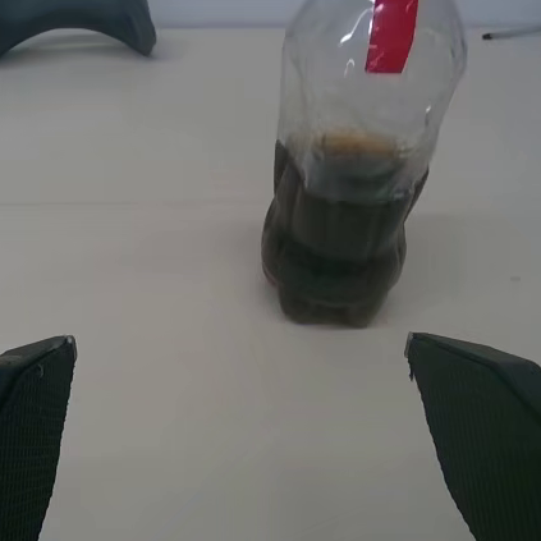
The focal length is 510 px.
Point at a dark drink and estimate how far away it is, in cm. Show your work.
Location: (338, 241)
Edges: (275, 146), (430, 162)
Size in the image = √((430 − 275)² + (162 − 146)²) = 156 px
Physical size ≈ 5.9 cm
Depth = focal length × physical size ÷ size in the image = 510 × 5.9 ÷ 156 = 19.3 cm
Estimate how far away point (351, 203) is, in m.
0.18
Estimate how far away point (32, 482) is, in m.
0.08
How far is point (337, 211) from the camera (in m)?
0.18
